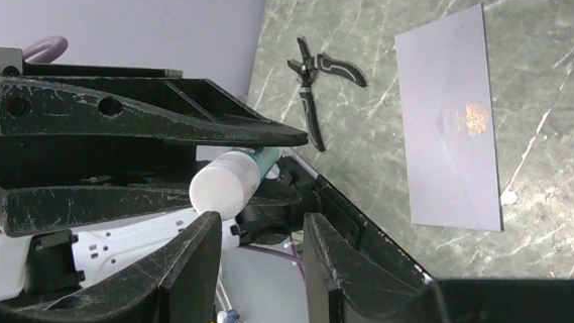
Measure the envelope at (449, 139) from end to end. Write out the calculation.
True size ~ 21.8 cm
Endpoints: (439, 20), (457, 227)
Size in pixels = sqrt((457 - 439)**2 + (227 - 20)**2) = 208 px
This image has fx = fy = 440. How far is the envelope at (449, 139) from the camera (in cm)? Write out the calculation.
Depth = focal length * true size / size in pixels = 440 * 21.8 / 208 = 46.1 cm
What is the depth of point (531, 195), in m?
0.393
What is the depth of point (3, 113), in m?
0.163
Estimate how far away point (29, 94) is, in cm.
16.7
